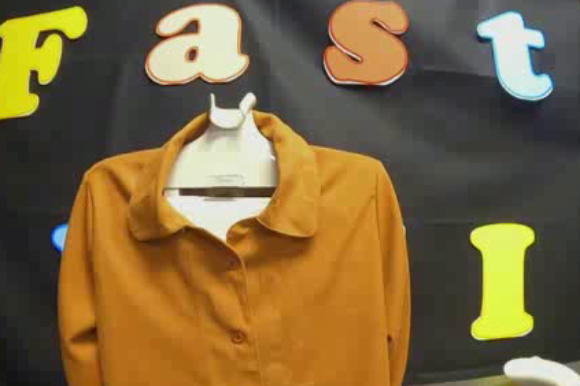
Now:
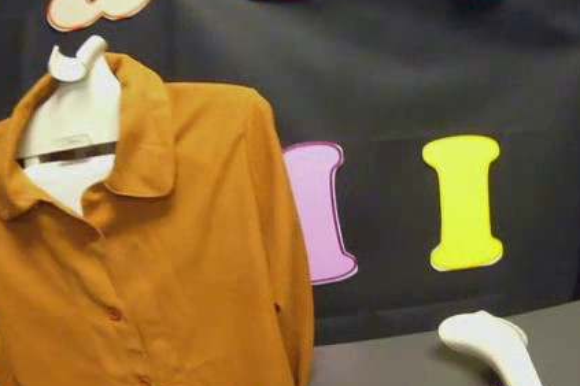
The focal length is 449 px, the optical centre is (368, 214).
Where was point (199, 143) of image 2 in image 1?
[339, 197]
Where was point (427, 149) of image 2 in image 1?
[474, 234]
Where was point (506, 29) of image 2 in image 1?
[545, 130]
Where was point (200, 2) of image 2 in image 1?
[290, 79]
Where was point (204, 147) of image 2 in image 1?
[343, 201]
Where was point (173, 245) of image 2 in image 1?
[305, 281]
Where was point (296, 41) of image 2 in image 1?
[371, 128]
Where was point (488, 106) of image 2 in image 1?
[527, 198]
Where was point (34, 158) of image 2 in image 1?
[176, 189]
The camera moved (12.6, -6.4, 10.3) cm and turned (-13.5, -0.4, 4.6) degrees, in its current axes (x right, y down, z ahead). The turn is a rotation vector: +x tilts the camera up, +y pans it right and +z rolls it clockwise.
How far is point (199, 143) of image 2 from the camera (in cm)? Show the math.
Same point in image 1: (339, 197)
Lens distortion: too large to triangulate
Depth ≈ 40.5 cm
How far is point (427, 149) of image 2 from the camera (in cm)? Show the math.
Same point in image 1: (474, 234)
Lens distortion: too large to triangulate
Depth ≈ 89.9 cm
